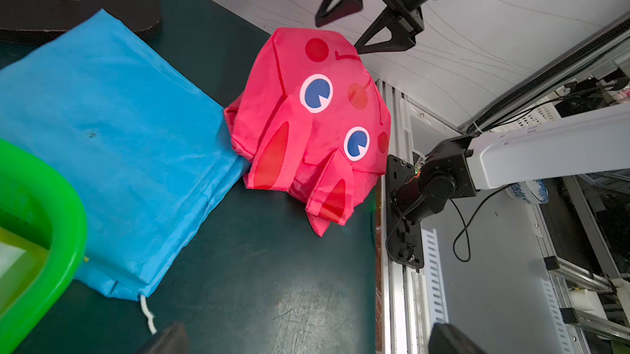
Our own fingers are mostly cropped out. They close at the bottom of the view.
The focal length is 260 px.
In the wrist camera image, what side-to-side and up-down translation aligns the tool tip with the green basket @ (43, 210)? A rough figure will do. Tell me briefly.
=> Translate 18 cm to the left and 0 cm up.
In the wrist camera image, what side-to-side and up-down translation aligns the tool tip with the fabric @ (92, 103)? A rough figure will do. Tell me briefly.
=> Translate 23 cm to the left and 5 cm up.
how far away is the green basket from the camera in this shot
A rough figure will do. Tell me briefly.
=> Approximately 17 cm.
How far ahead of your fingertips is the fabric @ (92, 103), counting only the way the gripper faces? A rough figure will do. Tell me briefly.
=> The fabric @ (92, 103): 22 cm.
